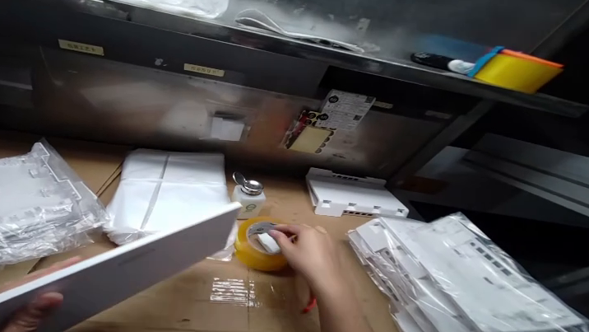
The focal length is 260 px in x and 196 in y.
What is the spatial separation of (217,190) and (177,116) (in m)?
0.29

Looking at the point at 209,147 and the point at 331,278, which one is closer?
the point at 331,278

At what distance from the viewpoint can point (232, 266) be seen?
1.346 ft

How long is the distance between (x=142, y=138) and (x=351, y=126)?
1.641ft

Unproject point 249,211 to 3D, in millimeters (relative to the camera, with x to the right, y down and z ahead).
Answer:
(-88, 117, 488)

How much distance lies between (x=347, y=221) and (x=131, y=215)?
462mm

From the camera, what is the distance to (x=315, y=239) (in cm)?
36.2

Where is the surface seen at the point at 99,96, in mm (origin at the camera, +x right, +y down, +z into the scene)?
(-519, -247, 608)

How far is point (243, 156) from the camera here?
65.8cm

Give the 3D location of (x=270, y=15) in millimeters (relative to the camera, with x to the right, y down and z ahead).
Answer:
(-43, -336, 445)

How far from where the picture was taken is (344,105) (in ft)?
1.90

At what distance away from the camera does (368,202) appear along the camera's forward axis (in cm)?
65.3

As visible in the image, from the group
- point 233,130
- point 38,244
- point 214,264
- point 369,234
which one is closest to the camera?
point 38,244

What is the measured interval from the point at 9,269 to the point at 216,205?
12.10 inches

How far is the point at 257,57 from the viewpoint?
695 millimetres

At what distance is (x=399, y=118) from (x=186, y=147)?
510 millimetres

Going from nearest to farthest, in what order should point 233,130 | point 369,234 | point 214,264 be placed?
point 214,264 → point 369,234 → point 233,130

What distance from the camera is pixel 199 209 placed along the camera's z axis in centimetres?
44.8

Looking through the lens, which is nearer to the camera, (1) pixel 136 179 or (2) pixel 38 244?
(2) pixel 38 244

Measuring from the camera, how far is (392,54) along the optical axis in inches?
20.94

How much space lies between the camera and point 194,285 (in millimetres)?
361

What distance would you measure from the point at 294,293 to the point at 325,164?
16.85 inches
